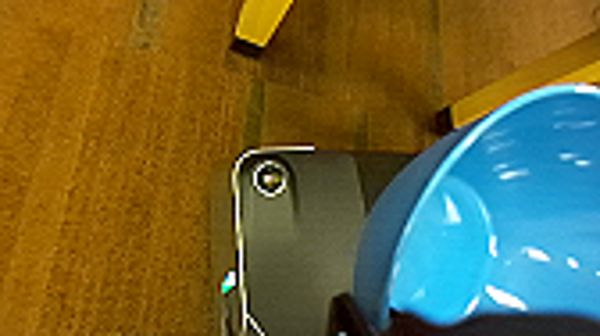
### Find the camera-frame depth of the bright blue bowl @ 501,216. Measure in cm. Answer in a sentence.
I'd estimate 17.5 centimetres.

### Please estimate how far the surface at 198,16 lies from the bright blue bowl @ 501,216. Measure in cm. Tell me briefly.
Straight line: 88.6 centimetres.

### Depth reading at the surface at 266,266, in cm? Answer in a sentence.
The camera is 48.8 centimetres from the surface at 266,266.

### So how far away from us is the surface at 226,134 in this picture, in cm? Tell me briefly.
Roughly 81.5 centimetres from the viewpoint.

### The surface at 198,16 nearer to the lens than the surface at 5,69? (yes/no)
no

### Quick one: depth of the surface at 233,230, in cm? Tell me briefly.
Roughly 49.6 centimetres.

